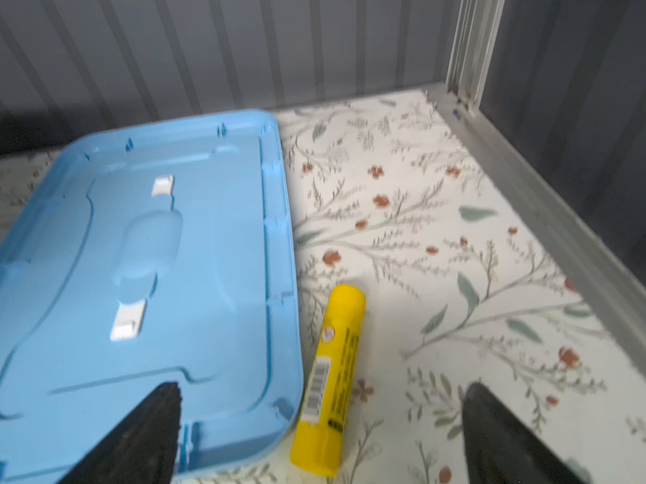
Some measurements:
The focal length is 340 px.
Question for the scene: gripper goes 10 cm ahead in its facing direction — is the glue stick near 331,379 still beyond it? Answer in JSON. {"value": false}
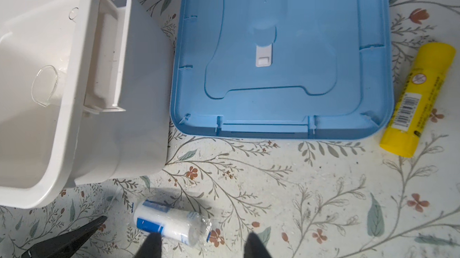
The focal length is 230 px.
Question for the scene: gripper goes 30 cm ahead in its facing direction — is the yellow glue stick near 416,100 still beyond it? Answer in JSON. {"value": false}
